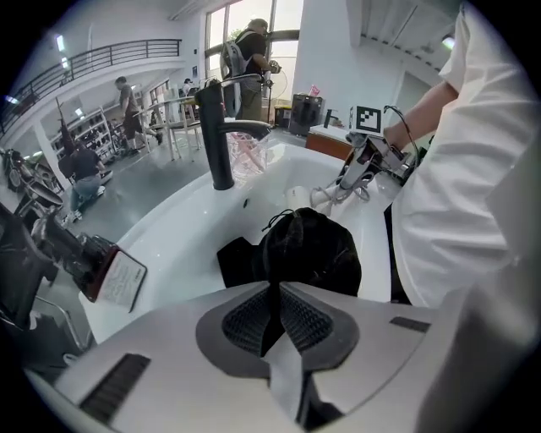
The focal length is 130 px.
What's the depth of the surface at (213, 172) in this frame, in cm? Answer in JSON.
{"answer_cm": 21.6}
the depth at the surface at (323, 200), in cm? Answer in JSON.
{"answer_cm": 30.0}
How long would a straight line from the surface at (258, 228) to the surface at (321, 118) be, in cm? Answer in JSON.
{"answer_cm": 296.6}
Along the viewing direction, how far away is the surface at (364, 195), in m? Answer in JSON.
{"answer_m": 0.277}
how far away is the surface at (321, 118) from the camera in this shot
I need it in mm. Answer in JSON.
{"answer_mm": 2140}
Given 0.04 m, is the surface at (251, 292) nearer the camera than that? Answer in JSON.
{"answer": false}
